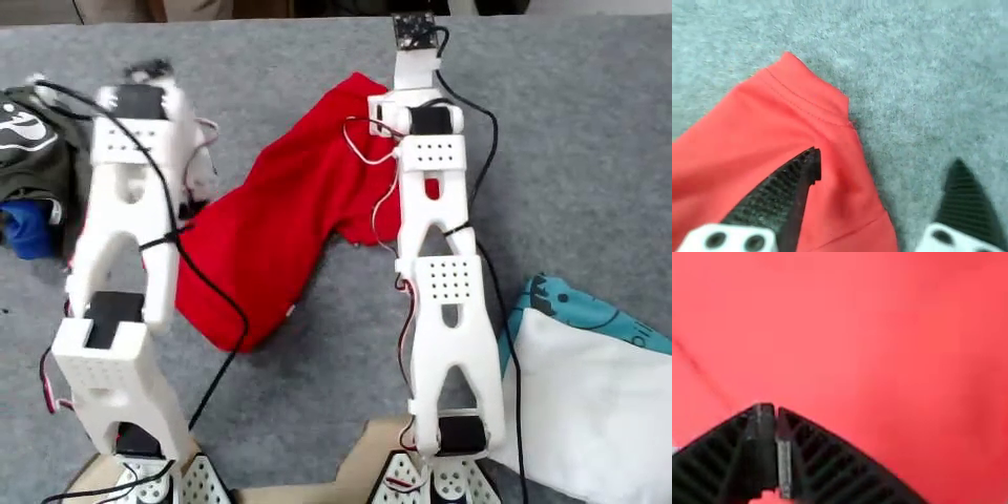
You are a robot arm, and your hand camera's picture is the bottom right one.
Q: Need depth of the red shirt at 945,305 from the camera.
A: 19.1 centimetres.
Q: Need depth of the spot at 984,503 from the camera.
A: 22.6 centimetres.
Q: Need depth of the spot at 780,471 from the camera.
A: 11.8 centimetres.
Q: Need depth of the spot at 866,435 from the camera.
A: 20.9 centimetres.
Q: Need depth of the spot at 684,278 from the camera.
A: 18.4 centimetres.
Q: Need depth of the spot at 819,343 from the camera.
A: 19.5 centimetres.
